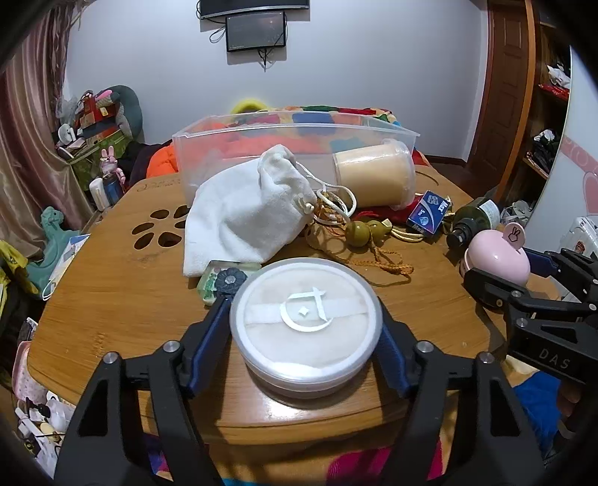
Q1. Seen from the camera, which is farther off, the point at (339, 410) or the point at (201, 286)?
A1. The point at (201, 286).

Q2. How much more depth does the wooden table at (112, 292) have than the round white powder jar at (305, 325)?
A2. About 4.0 centimeters.

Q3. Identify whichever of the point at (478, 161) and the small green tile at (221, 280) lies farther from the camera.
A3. The point at (478, 161).

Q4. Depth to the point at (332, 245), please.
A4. About 17.1 centimeters.

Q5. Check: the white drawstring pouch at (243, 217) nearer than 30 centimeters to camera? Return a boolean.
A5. True

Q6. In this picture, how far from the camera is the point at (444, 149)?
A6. About 186.7 centimeters.

